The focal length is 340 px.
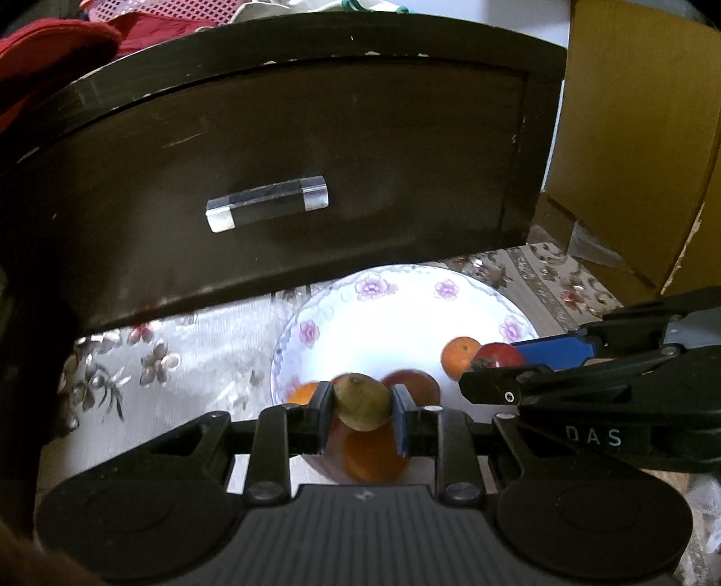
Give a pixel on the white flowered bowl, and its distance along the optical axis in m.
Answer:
[406, 311], 0.259 m

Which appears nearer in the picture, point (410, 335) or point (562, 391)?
point (562, 391)

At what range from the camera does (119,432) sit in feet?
0.641

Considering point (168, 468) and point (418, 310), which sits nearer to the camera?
point (168, 468)

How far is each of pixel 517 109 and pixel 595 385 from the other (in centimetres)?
24.6

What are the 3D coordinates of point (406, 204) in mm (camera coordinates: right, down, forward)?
(37, -92, 273)

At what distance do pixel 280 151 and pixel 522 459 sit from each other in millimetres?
227

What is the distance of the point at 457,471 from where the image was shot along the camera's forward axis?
67 mm

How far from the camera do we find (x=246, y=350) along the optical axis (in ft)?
0.819

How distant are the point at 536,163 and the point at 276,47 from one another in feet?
0.825

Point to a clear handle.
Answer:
(266, 210)

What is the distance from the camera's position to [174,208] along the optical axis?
0.696 feet

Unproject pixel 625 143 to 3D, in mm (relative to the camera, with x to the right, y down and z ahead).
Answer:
(560, -364, 481)

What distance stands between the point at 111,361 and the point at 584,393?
333 millimetres

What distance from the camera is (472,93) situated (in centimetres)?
21.1

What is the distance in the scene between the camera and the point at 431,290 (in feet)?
0.848

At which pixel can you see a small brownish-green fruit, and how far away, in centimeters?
(362, 401), 13.6 centimeters

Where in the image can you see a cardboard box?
(640, 135)

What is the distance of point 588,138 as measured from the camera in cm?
57.8

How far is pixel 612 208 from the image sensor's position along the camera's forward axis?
579 millimetres

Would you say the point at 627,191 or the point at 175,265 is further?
the point at 627,191
